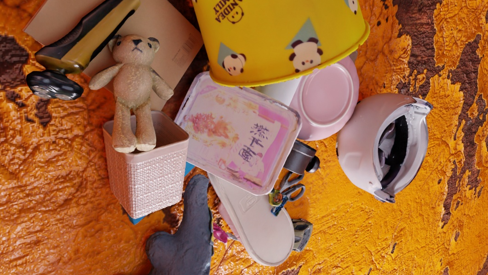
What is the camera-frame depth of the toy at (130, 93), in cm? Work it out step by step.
Edges: (130, 34), (130, 152)
Physical span across the view ≈ 14.5 cm
Span in pixels = 152 - 34 = 118 px
Focal length ≈ 420 px
Depth = focal length · physical span / span in pixels = 420 · 14.5 / 118 = 51.6 cm
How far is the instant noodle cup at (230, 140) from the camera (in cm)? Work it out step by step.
Edges: (180, 106), (287, 157)
Physical span across the view ≈ 17.8 cm
Span in pixels = √((287 - 180)² + (157 - 106)²) = 119 px
Depth = focal length · physical span / span in pixels = 420 · 17.8 / 119 = 62.8 cm
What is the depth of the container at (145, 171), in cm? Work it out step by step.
Edges: (151, 111), (151, 212)
Physical span across the view ≈ 13.7 cm
Span in pixels = 212 - 111 = 101 px
Depth = focal length · physical span / span in pixels = 420 · 13.7 / 101 = 57.0 cm
